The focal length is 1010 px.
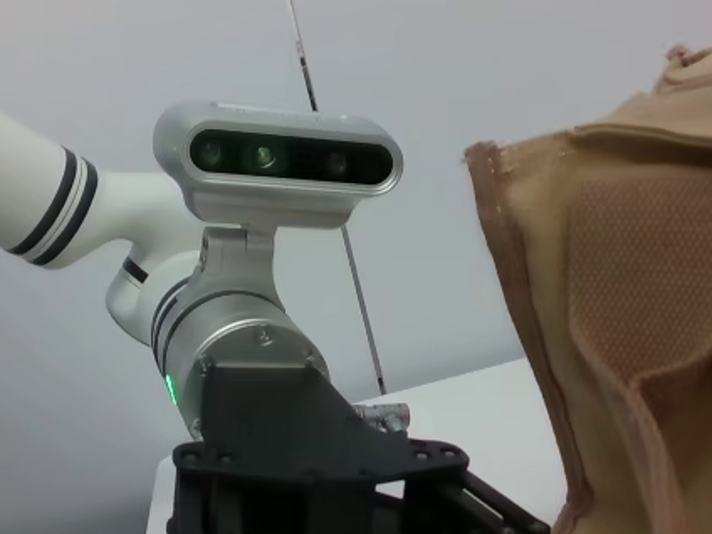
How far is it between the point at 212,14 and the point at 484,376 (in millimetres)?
359

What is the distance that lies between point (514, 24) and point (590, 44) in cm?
6.3

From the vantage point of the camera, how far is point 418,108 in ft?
2.712

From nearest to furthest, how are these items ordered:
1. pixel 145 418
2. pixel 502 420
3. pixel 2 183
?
1. pixel 2 183
2. pixel 502 420
3. pixel 145 418

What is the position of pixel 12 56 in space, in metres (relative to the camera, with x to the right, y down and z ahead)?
(-0.268, -0.165, 0.788)

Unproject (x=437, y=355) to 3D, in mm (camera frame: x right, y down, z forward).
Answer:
(68, 74, 859)

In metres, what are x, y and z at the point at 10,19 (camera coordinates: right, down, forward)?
(-0.267, -0.192, 0.784)

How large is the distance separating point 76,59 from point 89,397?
27.2 centimetres

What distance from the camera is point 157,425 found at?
836mm

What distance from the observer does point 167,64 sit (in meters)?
0.801

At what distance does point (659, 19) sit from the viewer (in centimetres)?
83.3

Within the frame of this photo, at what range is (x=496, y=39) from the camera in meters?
0.824

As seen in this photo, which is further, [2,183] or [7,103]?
[7,103]

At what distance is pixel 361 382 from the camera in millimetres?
856

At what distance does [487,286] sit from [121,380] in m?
0.313

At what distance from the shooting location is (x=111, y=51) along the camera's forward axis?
79.5 cm

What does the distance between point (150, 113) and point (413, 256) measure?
243mm

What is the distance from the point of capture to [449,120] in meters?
0.830

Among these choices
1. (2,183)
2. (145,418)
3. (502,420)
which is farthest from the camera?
(145,418)

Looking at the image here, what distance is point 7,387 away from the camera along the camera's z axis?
32.24 inches

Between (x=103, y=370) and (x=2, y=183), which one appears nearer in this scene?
(x=2, y=183)

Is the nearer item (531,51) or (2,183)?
(2,183)

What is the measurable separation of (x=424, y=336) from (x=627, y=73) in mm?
267
